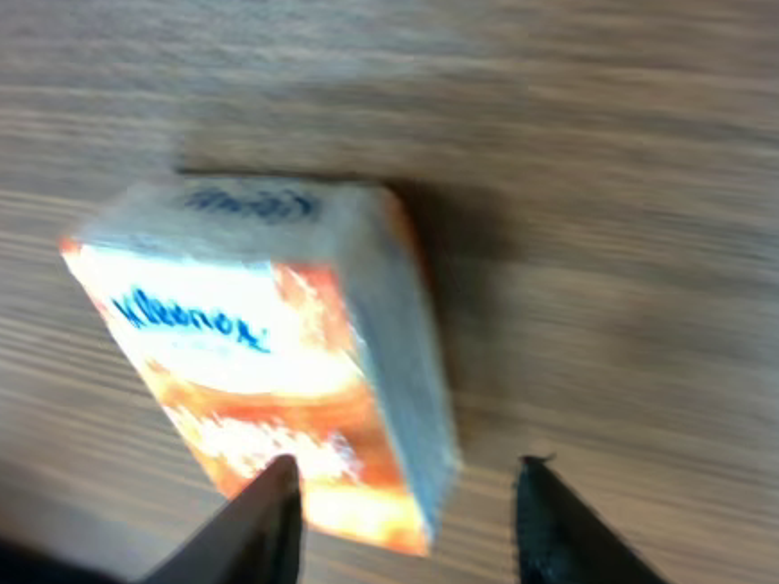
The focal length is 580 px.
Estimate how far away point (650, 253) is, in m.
0.09
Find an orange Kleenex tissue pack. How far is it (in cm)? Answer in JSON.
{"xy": [248, 273], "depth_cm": 8.0}
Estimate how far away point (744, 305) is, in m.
0.09
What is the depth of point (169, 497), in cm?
21.2
